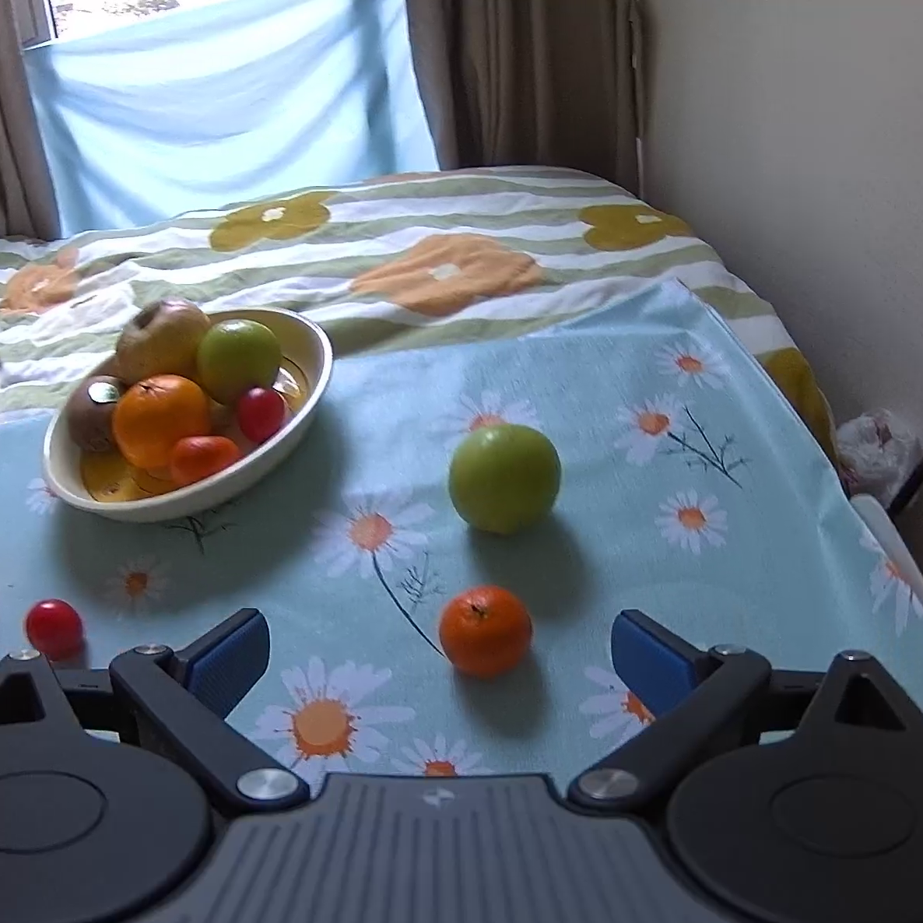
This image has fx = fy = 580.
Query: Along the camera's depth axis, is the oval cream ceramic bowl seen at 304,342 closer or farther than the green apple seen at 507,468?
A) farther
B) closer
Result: A)
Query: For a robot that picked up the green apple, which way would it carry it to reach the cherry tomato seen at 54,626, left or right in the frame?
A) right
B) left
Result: B)
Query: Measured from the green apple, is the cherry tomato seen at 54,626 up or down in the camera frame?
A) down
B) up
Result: A)
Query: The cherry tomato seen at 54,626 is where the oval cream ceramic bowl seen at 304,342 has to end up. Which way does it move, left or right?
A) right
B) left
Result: B)
